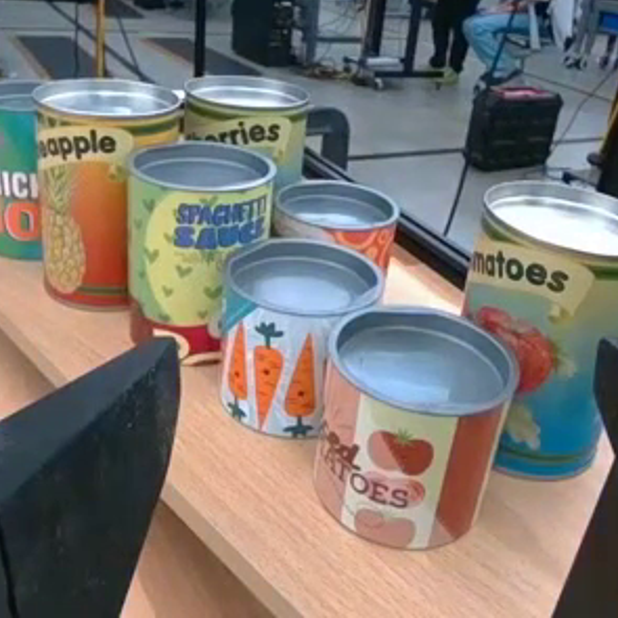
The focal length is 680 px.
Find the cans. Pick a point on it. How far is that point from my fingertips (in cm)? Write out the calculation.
Where the fingertips would meet: pixel (400, 361), depth ~ 10.9 cm
Cans: pixel (386, 367), depth ~ 23.3 cm
Ahead = object depth - fingertip depth = 23.3 - 10.9 = 12.4 cm
Right of the fingertips ~ 0.7 cm
Down from the fingertips ~ 2.3 cm
Distance = sqrt(ahead**2 + right**2 + down**2) = sqrt(12.4**2 + 0.7**2 + 2.3**2) = 12.6 cm
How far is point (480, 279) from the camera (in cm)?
29.7
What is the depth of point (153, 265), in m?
0.290
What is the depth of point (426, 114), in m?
4.673
